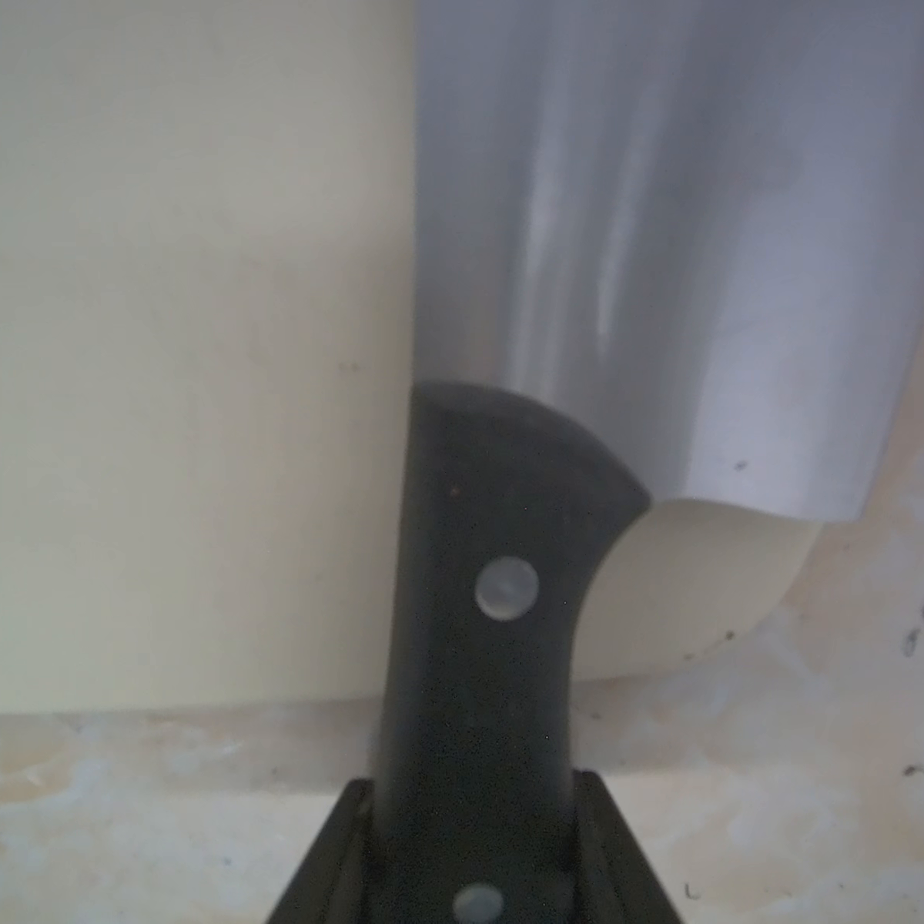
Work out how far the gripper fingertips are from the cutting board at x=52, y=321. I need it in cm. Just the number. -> 9.1
